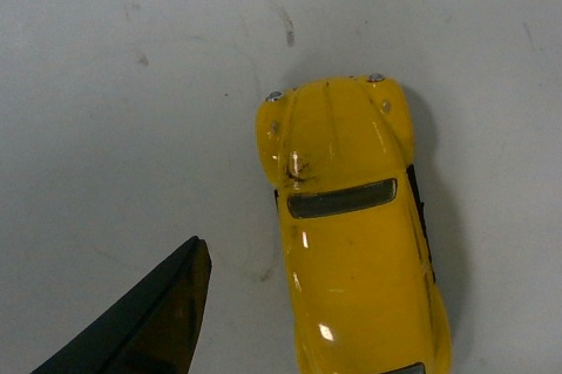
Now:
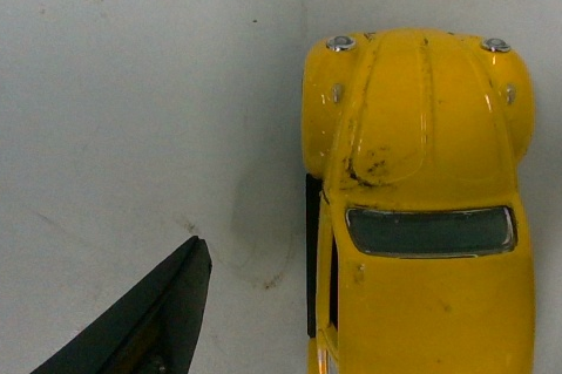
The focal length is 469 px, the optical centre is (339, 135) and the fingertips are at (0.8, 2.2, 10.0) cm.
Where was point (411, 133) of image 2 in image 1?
[322, 142]
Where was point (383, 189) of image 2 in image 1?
[310, 181]
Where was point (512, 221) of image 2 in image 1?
[395, 185]
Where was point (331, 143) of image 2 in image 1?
[276, 160]
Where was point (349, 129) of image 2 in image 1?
[284, 147]
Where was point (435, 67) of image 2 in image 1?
[332, 98]
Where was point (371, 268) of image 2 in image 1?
[302, 226]
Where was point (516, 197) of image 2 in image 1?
[401, 171]
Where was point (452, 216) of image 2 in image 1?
[357, 190]
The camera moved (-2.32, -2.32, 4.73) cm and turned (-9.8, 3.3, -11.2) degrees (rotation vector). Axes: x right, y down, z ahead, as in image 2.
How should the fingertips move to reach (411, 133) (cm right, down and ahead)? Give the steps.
Same point in image 1: (322, 142)
Lens distortion: small
With the camera's turn undone = (322, 142) rotated by (9.8, -3.3, 11.2) degrees = (301, 55)
Shift in x = 301 − 411 = -110 px
Pixels from centre = 301 − 339 = -38 px
Depth = (focal length × move right − pixels from centre × move ahead) / shift = (469 × (-2.32) − (-38) × 4.73) / (-110) = (-1088.08 − (-179.74)) / (-110) = -908.34 / (-110) = 8.3 cm
Right of the camera = (x − centre x) × depth / focal length = (411 − 339) × 8.3 / 469 = 1.3 cm
Down from the camera = (y − centre y) × depth / focal length = (133 − 135) × 8.3 / 469 = 0.0 cm
From the fingertips = (right, down, depth) − fingertips = (1.3, 0.0, 8.3) − (0.8, 2.2, 10.0) = (0.5, -2.2, -1.7) cm
If I closed now, would that point be between the fingertips? no
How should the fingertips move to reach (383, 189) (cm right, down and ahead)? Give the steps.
Same point in image 1: (310, 181)
Lens distortion: small
With the camera's turn undone = (310, 181) rotated by (9.8, -3.3, 11.2) degrees = (282, 92)
Shift in x = 282 − 383 = -101 px
Pixels from centre = 282 − 339 = -57 px
Depth = (focal length × move right − pixels from centre × move ahead) / shift = (469 × (-2.32) − (-57) × 4.73) / (-101) = (-1088.08 − (-269.61)) / (-101) = -818.47 / (-101) = 8.1 cm
Right of the camera = (x − centre x) × depth / focal length = (383 − 339) × 8.1 / 469 = 0.8 cm
Down from the camera = (y − centre y) × depth / focal length = (189 − 135) × 8.1 / 469 = 0.9 cm
From the fingertips = (right, down, depth) − fingertips = (0.8, 0.9, 8.1) − (0.8, 2.2, 10.0) = (0.0, -1.3, -1.9) cm
If I closed now, would that point be between the fingertips? no
